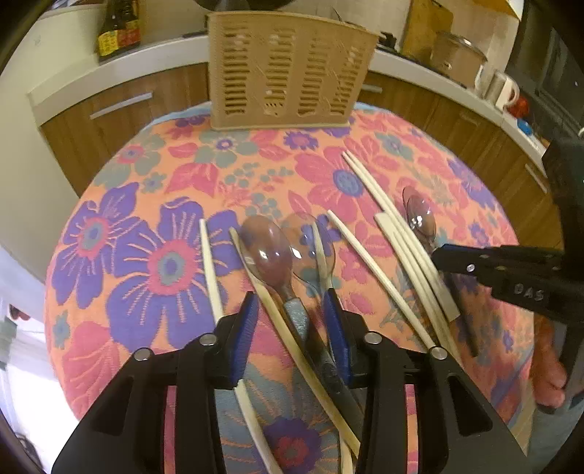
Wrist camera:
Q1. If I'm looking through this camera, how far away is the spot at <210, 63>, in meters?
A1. Around 0.161 m.

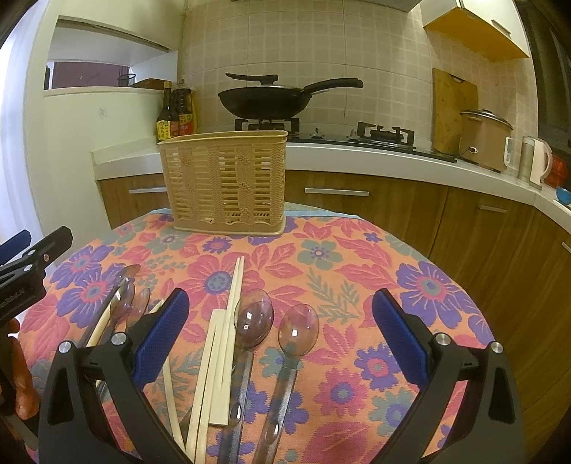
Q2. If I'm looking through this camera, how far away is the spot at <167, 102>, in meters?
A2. Around 0.715 m.

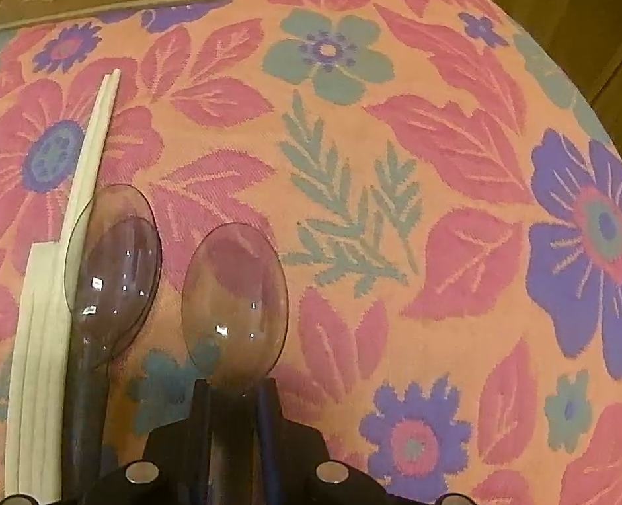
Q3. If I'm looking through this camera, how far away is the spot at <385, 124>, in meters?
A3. Around 0.163 m.

